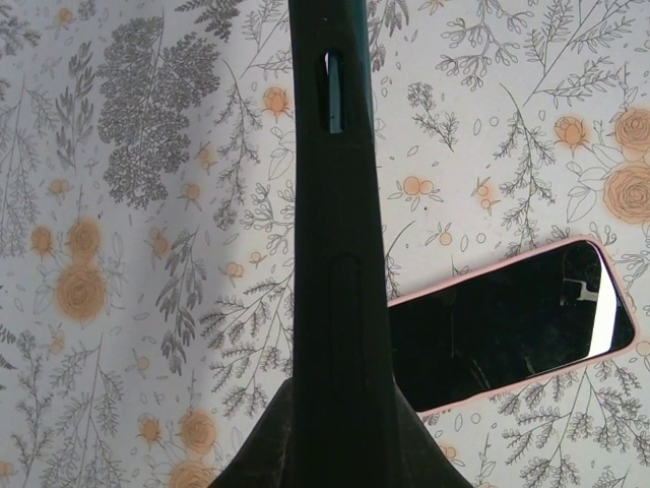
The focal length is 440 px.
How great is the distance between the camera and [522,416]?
27.6 centimetres

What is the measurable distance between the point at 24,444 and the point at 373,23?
417 mm

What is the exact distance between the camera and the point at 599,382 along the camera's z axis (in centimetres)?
26.8

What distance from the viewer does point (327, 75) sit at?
2.96 inches

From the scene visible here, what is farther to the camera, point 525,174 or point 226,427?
point 226,427

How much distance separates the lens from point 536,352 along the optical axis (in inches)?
10.50

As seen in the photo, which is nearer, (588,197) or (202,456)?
(588,197)

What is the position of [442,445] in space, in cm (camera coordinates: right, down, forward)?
(7.6, 13.1, 28.4)

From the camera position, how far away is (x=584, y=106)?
28.2cm

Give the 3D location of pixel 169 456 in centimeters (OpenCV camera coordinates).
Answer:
(-11.4, 15.5, 32.0)

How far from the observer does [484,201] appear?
0.290 m

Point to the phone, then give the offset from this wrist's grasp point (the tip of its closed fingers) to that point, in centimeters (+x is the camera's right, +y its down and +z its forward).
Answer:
(508, 320), offset (11.1, 1.3, 17.6)

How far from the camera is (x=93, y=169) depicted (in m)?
0.351

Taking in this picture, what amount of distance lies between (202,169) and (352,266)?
0.294 m

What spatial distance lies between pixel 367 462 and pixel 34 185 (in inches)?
15.68

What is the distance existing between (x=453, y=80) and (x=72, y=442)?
388 millimetres

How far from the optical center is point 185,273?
12.93 inches

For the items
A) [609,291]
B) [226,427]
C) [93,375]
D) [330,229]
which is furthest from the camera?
[93,375]
